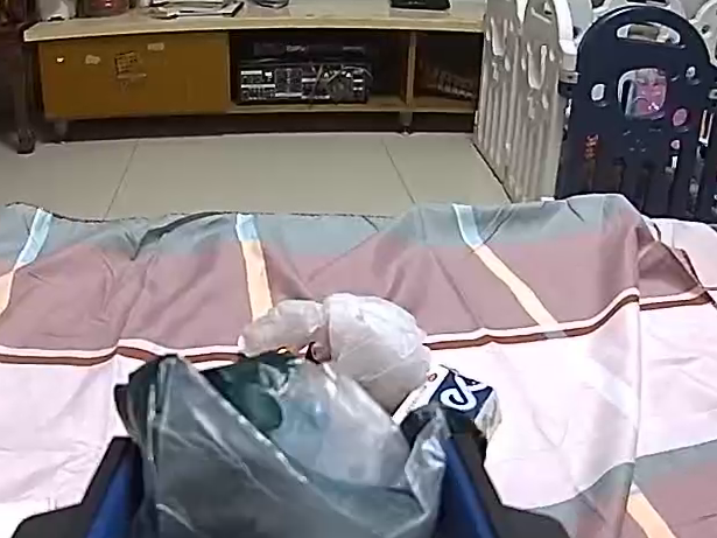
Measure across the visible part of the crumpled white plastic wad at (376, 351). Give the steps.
Physical size ≈ 10.4 cm
Endpoints: (270, 307), (434, 375)
Size in pixels = √((434 − 270)² + (375 − 307)²) = 178 px
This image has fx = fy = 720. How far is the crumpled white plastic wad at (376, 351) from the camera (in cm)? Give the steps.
Depth = focal length × physical size ÷ size in pixels = 720 × 10.4 ÷ 178 = 42.1 cm
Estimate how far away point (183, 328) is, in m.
0.483
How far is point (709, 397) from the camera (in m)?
0.404
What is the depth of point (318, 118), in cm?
243.0
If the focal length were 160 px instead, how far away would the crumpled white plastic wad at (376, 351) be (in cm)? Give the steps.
Depth = focal length × physical size ÷ size in pixels = 160 × 10.4 ÷ 178 = 9.3 cm
